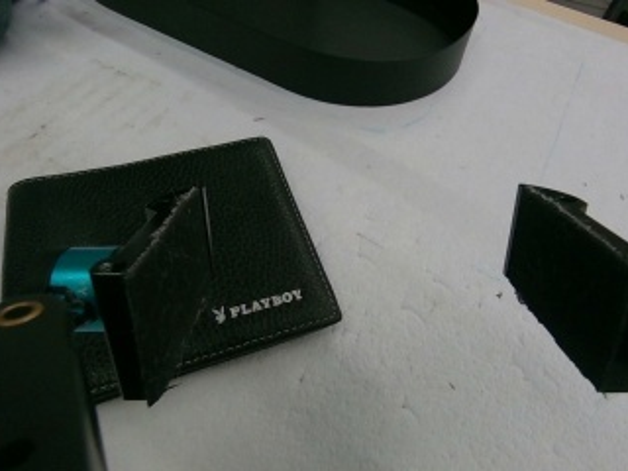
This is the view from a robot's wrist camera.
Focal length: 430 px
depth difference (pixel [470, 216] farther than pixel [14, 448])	0.155 m
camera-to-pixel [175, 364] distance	0.086 m
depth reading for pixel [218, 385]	0.150 m
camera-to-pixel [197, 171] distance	0.191 m
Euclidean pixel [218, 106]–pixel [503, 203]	0.158 m
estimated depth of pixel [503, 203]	0.207 m
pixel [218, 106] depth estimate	0.236 m
